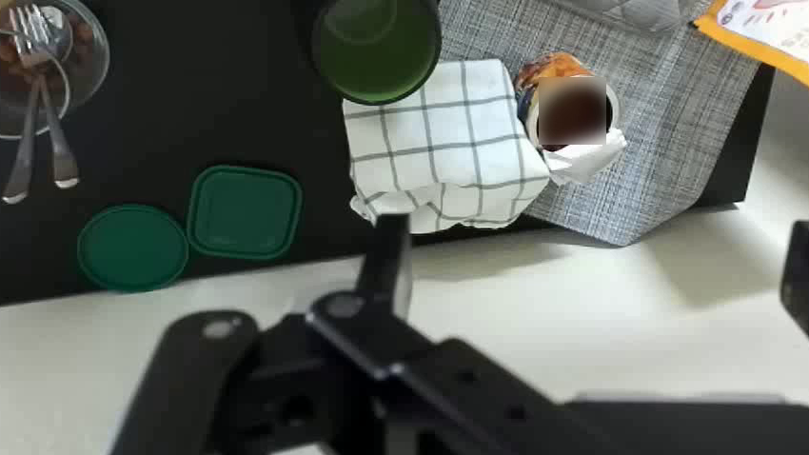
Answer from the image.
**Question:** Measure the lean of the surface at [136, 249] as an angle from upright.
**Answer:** Roughly 89°.

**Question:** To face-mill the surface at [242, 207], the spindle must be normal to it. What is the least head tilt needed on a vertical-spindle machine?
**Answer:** Roughly 1°.

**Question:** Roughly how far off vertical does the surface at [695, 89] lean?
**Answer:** Roughly 83°.

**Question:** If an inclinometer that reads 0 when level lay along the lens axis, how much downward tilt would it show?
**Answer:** Roughly 55°.

